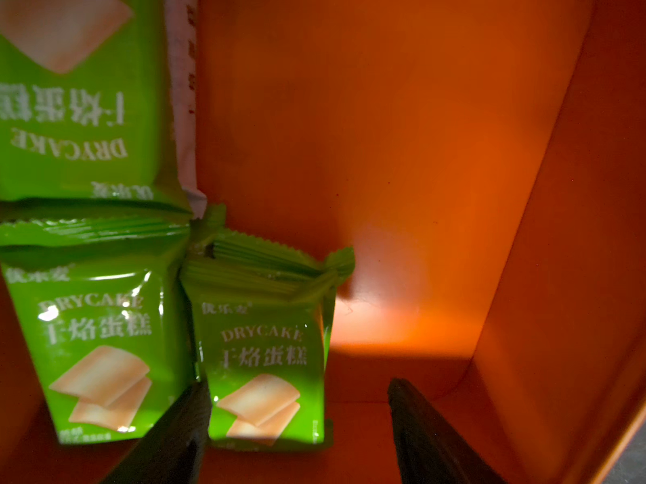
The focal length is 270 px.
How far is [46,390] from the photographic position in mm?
81

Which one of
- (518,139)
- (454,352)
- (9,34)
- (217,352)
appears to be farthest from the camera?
(454,352)

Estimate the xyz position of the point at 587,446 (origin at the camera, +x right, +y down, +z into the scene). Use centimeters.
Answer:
(8.1, 5.9, 9.2)

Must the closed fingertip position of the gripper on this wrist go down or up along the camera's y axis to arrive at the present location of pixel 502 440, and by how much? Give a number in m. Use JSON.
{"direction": "down", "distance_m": 0.027}

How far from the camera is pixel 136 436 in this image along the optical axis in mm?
92

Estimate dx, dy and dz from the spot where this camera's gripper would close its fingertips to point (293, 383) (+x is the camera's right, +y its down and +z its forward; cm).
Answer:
(-0.3, -0.3, 0.1)

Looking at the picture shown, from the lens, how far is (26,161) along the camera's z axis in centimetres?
6.1

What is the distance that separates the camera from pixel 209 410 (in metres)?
0.09

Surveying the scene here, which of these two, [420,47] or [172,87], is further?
[420,47]

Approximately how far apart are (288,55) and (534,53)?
8.8 centimetres

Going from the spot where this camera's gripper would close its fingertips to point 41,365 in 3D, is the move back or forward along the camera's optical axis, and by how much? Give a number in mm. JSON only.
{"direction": "back", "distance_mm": 18}

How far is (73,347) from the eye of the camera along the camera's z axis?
0.08 metres

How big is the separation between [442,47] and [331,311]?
0.10 m

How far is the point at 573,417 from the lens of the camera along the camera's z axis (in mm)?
95

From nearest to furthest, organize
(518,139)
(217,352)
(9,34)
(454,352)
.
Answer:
1. (9,34)
2. (217,352)
3. (518,139)
4. (454,352)

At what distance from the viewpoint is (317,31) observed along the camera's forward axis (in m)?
0.09

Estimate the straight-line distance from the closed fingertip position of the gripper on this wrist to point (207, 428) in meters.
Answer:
0.04

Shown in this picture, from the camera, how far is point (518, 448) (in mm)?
113

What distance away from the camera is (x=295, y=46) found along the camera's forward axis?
89 millimetres

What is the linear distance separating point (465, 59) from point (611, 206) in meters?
0.06

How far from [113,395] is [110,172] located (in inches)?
2.80

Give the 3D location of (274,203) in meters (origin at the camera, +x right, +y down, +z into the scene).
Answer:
(-0.019, -0.014, 0.105)

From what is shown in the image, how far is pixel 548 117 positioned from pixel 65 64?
0.505 ft

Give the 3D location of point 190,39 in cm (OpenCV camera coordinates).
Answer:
(-3.9, -5.6, 7.7)

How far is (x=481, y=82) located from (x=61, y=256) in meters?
0.15

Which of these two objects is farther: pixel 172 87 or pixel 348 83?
pixel 348 83

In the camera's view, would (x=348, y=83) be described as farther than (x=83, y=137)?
Yes
